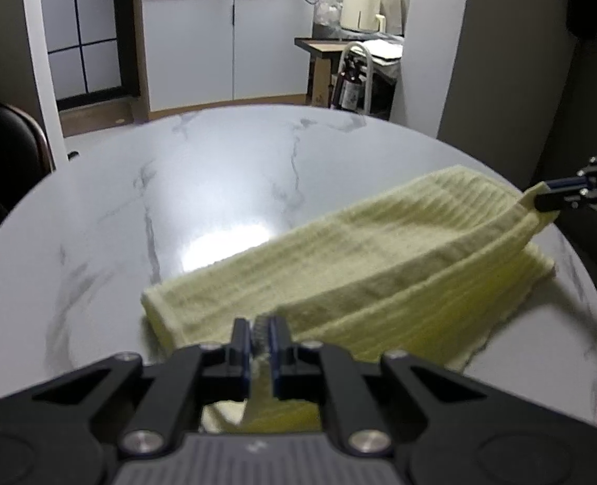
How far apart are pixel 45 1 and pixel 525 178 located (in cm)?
292.4

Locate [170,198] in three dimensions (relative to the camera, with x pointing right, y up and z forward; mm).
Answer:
(-116, 40, 337)

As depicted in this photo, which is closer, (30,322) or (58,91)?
(30,322)

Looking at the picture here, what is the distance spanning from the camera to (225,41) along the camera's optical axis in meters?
1.868

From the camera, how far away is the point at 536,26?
111.8 centimetres

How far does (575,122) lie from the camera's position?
145.5 cm

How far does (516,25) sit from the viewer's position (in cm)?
107.0

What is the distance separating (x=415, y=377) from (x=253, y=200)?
28.1 centimetres

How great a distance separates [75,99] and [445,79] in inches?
87.85

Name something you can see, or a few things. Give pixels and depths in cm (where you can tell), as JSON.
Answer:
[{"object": "round white marble table", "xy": [167, 191], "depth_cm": 34.4}, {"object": "pale yellow ribbed towel", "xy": [370, 263]}]

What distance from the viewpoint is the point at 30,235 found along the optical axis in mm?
277

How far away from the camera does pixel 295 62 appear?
2.140 m

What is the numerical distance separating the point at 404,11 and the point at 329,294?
2.454 m

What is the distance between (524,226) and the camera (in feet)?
0.907

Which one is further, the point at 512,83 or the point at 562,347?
the point at 512,83

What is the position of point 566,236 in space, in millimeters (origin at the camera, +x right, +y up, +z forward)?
(1380, 24, 1616)

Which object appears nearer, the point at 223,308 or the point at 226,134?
the point at 223,308

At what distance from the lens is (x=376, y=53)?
4.251ft
